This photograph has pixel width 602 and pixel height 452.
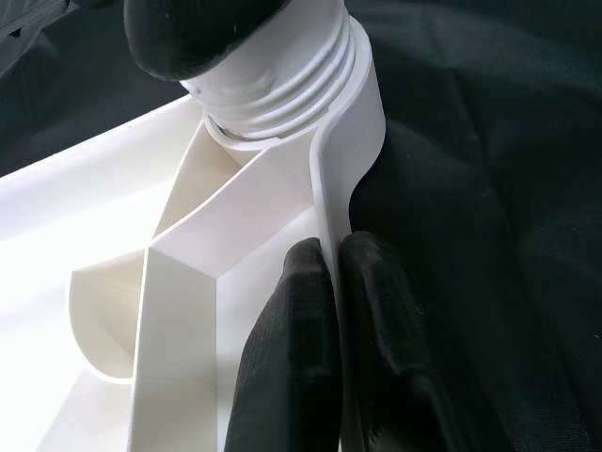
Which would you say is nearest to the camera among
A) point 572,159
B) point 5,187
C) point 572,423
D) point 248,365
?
point 248,365

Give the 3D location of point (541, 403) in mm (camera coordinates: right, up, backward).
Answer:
(55, -42, -88)

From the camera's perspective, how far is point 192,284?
0.462 feet

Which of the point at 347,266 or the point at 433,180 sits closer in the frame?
the point at 347,266

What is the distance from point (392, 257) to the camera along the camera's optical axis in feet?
0.237

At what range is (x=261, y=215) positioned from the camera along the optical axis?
0.448 feet

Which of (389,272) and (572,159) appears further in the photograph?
(572,159)

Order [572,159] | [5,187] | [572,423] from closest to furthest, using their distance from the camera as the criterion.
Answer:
[572,423] < [572,159] < [5,187]

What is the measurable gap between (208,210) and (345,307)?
65 mm

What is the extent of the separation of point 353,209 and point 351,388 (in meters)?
0.067

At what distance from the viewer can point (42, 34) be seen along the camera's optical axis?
1.020 ft

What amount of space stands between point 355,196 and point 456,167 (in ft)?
0.109

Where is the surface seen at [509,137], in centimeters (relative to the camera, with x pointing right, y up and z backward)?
(6.3, 2.7, -11.8)

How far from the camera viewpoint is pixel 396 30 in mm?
152

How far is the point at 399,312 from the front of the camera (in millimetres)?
61

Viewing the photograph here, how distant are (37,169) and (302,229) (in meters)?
0.123

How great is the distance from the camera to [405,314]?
2.40 inches

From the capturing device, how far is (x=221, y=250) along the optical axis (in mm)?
142

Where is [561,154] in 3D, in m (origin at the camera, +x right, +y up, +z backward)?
(0.074, 0.020, -0.110)

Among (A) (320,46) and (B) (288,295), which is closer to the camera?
(B) (288,295)

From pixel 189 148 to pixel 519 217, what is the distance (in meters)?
0.118

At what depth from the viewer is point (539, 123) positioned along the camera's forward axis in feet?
0.382
